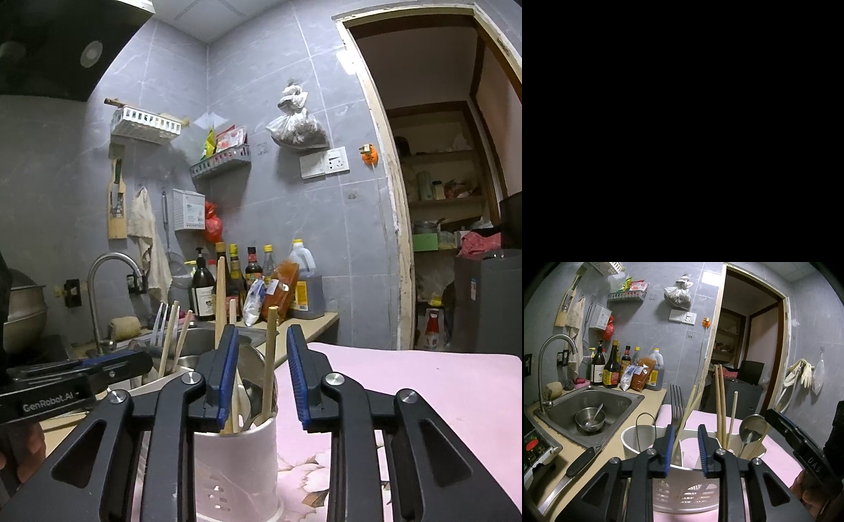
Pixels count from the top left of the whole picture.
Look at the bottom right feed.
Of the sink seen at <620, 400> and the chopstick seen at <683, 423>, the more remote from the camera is the sink.
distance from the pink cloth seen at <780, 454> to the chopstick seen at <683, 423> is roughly 41.4 cm
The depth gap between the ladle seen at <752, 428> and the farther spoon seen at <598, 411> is 36.2 cm.
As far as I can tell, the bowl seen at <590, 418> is 47.8 cm from the camera.
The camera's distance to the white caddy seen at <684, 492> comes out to 10.7 cm.
